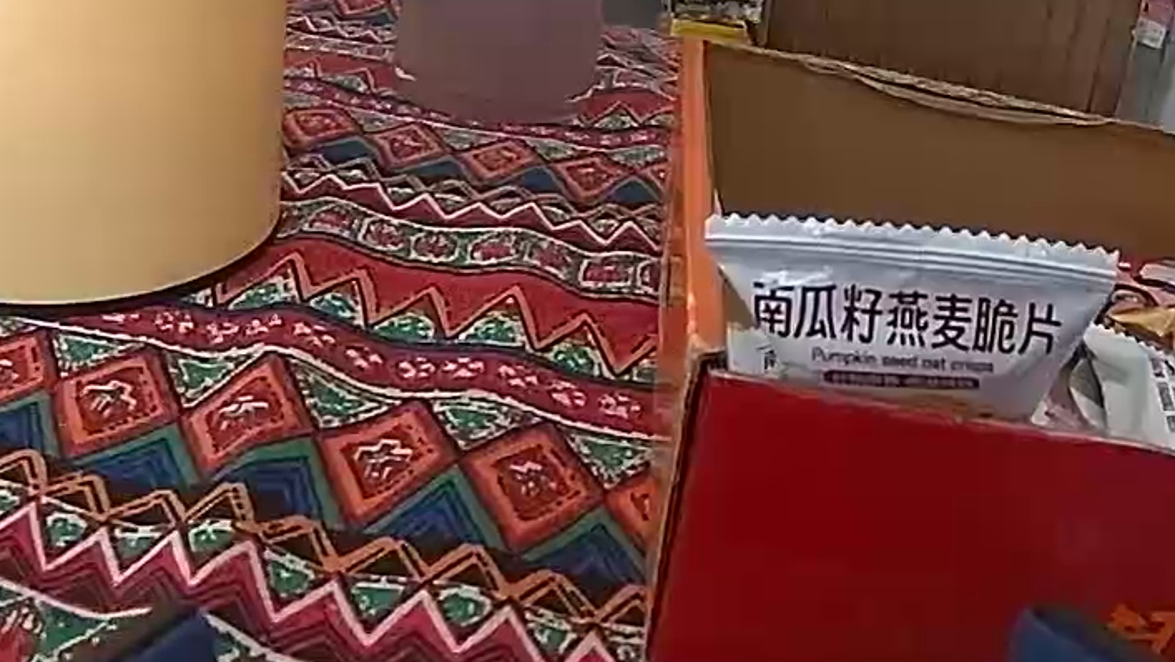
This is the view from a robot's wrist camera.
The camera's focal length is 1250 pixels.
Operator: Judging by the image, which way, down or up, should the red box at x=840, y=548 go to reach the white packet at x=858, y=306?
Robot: Up.
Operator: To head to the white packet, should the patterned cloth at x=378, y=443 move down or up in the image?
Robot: Up.
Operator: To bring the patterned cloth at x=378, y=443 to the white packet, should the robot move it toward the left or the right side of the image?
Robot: Right.
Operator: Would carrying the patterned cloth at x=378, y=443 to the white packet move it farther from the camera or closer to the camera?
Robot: Closer.
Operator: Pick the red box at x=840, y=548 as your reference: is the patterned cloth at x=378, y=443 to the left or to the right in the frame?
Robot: Left.
